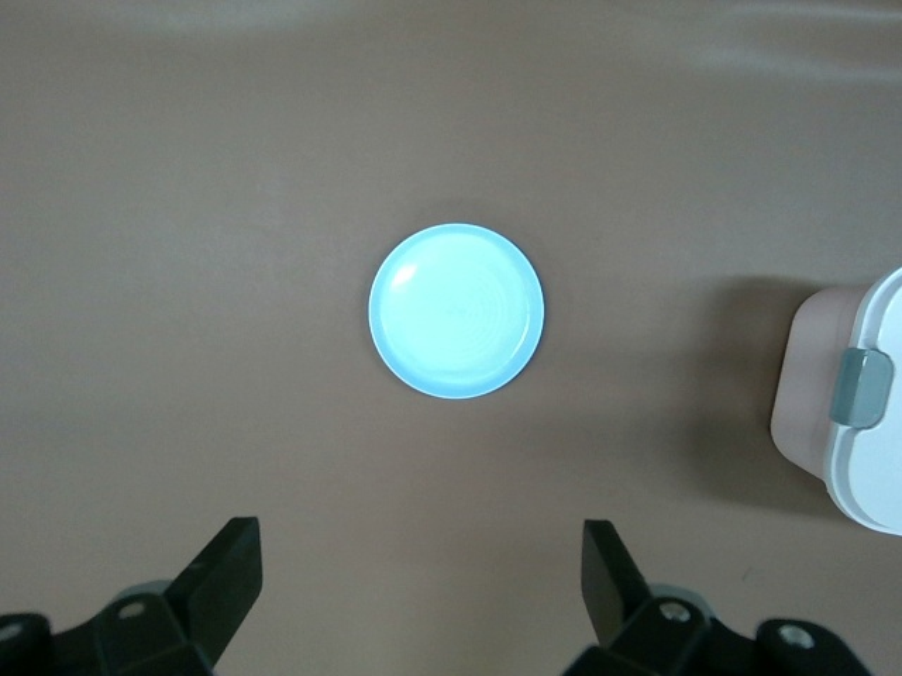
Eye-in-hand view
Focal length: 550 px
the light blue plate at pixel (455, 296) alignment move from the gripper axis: Right by 1.0 centimetres; up by 7.6 centimetres.
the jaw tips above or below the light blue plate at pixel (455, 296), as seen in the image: Below.
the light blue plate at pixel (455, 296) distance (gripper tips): 44.3 centimetres.
